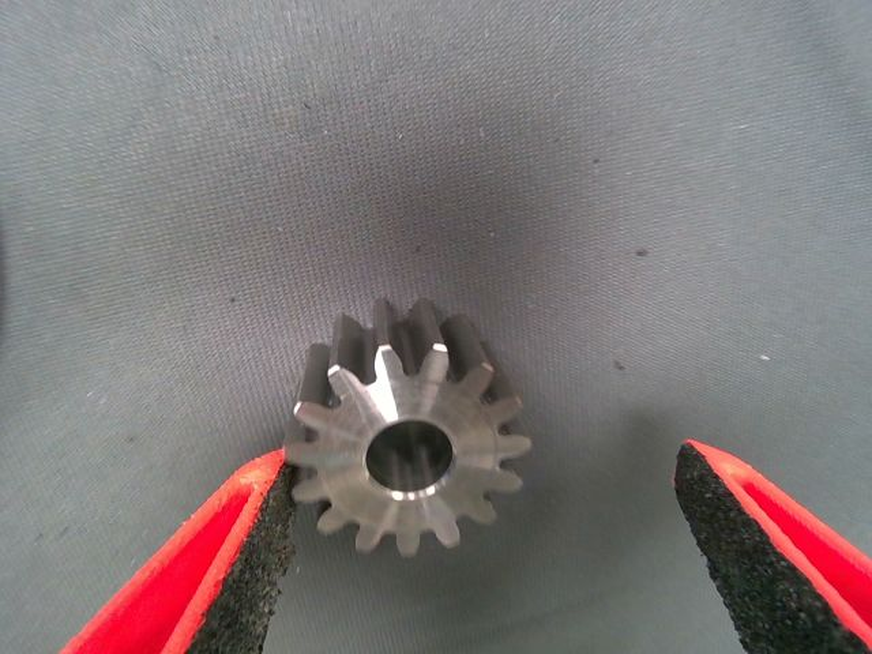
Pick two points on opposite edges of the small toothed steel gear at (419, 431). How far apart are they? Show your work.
True size ≈ 3.8 cm
Edge pixels: (297, 402), (518, 456)
Size in the image = √((518 − 297)² + (456 − 402)²) = 228 px
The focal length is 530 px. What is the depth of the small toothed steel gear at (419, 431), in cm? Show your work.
Distance from the camera = focal length × true size / size in the image = 530 × 3.8 / 228 = 8.8 cm
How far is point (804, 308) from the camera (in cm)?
12.1
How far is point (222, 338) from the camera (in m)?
0.101
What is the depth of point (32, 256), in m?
0.090
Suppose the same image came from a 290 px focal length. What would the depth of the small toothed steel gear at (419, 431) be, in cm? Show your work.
Distance from the camera = focal length × true size / size in the image = 290 × 3.8 / 228 = 4.8 cm
